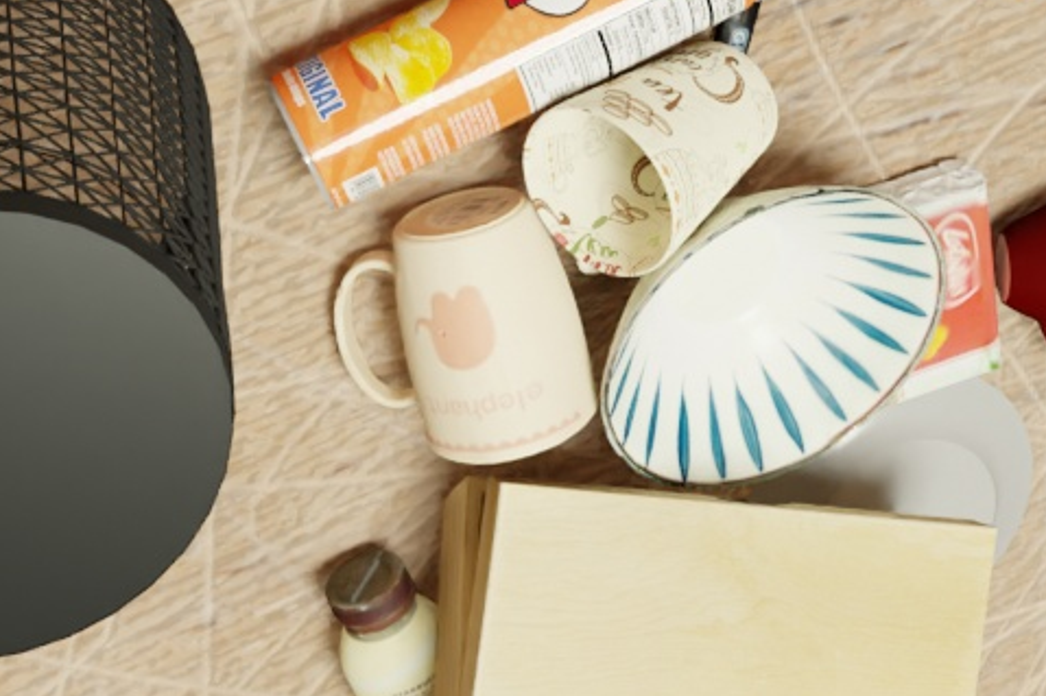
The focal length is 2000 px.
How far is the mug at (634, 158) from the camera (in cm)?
89.4
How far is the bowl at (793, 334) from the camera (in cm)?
94.0
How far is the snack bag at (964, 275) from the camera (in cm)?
100.2
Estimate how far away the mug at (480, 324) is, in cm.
90.1
